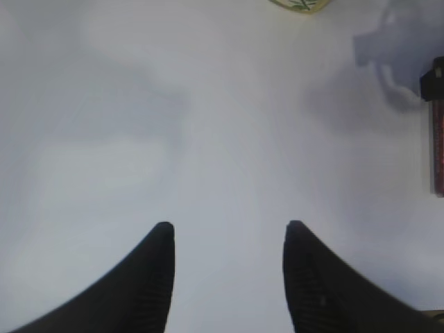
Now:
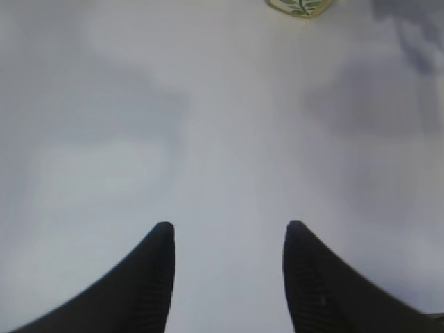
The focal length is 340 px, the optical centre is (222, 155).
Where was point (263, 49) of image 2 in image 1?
[263, 45]
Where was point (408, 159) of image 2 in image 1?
[410, 155]
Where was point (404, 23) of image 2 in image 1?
[405, 19]
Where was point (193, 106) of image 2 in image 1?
[193, 103]
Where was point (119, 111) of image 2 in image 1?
[118, 108]
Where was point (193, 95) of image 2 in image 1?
[193, 91]
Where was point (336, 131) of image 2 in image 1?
[337, 127]
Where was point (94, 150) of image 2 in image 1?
[93, 147]
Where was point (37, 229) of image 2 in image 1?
[36, 228]
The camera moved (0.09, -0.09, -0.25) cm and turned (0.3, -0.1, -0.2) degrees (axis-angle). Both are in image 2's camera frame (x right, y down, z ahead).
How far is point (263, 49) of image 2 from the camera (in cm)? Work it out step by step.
Match in image 1: (263, 45)
Lens distortion: small
Without the rotation = (263, 45) rotated by (-0.3, 0.1, 0.2) degrees = (264, 47)
Disparity in y = 47 − 49 = -2 px, too small to triangulate
Depth by eye ≈ 32.3 cm
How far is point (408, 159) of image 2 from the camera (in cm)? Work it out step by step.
Match in image 1: (410, 155)
Lens distortion: small
Without the rotation = (410, 155) rotated by (-0.3, 0.1, 0.2) degrees = (411, 157)
Disparity in x = 411 − 408 = 3 px, too small to triangulate
Depth by eye ≈ 33.0 cm
